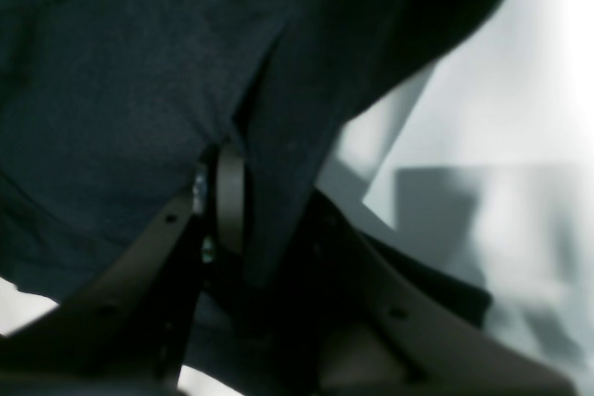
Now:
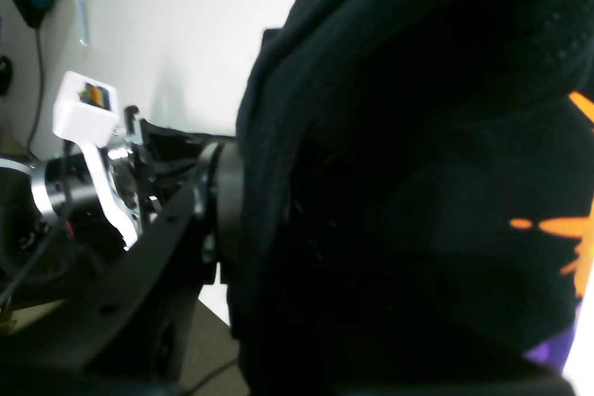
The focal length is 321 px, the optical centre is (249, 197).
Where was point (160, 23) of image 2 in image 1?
out of view
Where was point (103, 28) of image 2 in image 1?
out of view
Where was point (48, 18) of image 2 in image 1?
out of view
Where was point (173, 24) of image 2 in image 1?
out of view
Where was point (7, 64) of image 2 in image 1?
out of view
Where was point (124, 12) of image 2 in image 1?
out of view
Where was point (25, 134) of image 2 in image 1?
out of view
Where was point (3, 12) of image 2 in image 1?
out of view
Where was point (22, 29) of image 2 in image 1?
out of view
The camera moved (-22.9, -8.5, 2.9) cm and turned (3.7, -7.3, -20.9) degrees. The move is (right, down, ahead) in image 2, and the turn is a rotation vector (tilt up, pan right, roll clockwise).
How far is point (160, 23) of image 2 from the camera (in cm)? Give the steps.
In image 1: out of view, so can't triangulate
Estimated depth ≈ 40.1 cm
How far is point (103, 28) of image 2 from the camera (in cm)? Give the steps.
In image 1: out of view, so can't triangulate
Estimated depth ≈ 49.0 cm
